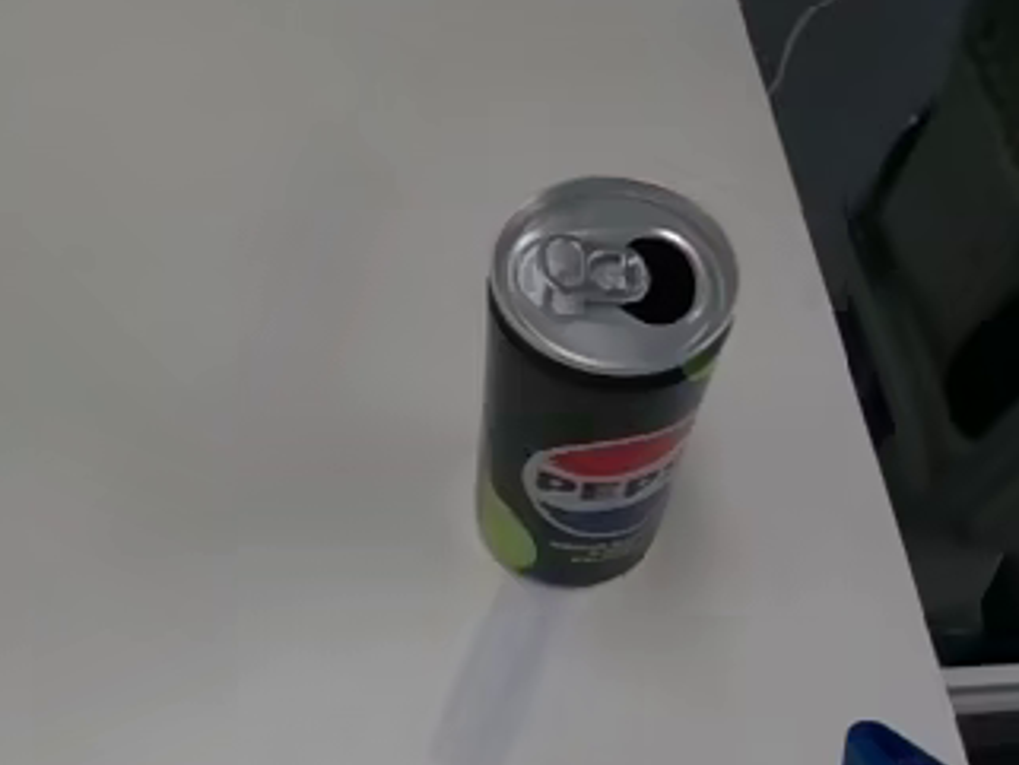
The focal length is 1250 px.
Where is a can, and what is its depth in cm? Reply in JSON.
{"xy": [598, 331], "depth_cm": 25.3}
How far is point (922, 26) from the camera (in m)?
1.62
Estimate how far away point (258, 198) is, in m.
0.41
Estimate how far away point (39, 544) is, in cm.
34.5
